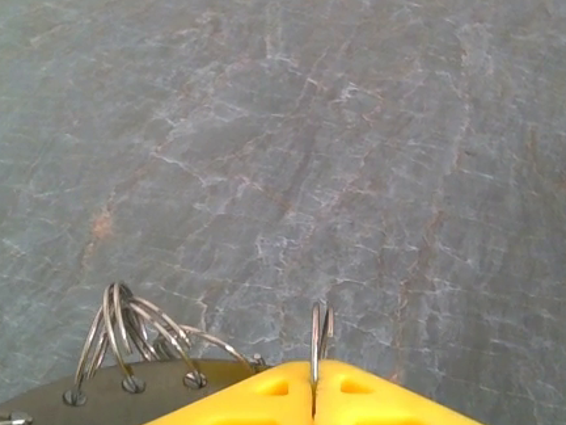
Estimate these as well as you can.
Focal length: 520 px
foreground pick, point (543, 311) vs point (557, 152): Point (543, 311).
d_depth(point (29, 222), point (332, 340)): 4 cm.
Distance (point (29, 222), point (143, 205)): 6 cm.
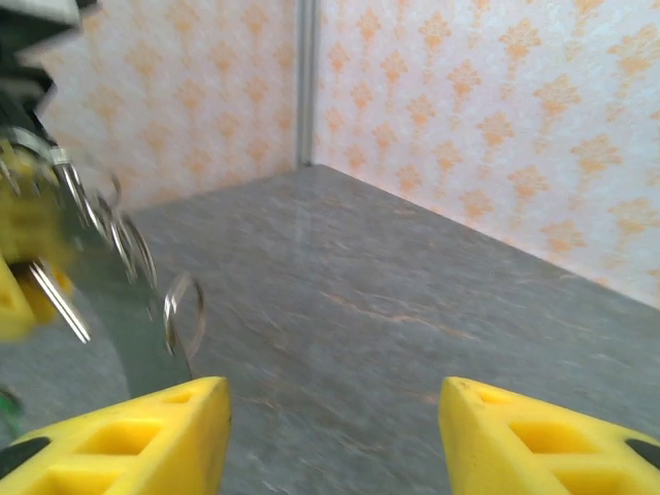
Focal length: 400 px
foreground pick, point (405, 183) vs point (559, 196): Point (559, 196).
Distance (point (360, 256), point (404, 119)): 30 cm.
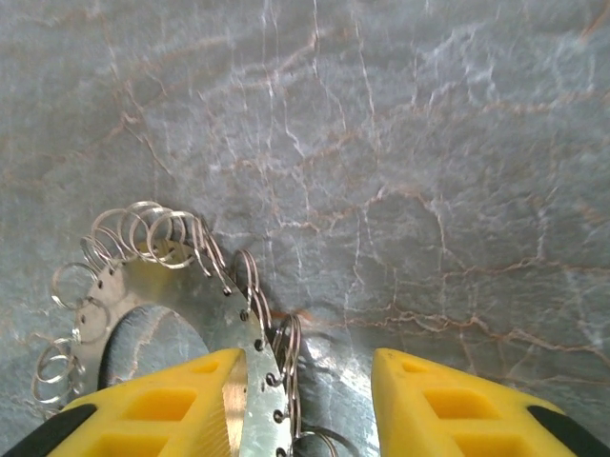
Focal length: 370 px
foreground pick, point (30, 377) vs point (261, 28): Point (261, 28).
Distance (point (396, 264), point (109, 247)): 14 cm.
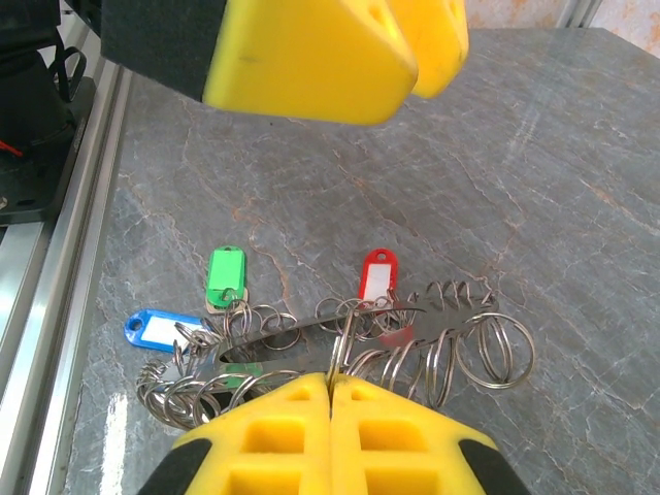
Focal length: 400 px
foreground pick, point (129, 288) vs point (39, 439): Point (39, 439).
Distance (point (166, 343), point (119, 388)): 3 cm.
